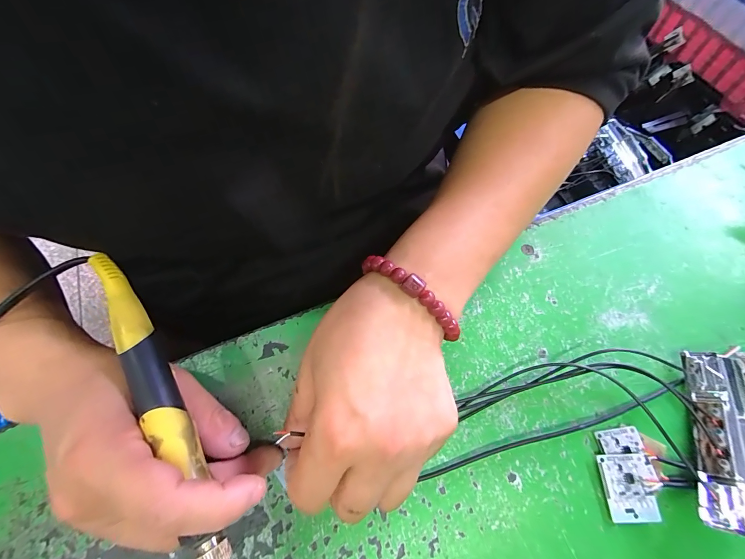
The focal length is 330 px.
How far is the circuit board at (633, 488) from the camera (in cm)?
18.5
